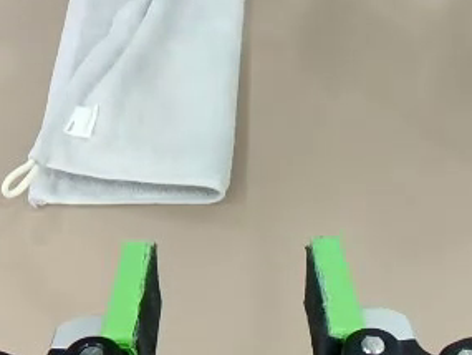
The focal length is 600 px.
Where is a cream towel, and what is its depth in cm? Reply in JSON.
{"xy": [153, 62], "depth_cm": 55.2}
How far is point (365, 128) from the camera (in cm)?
50.6
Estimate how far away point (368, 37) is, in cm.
56.6
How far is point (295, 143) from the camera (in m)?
0.50
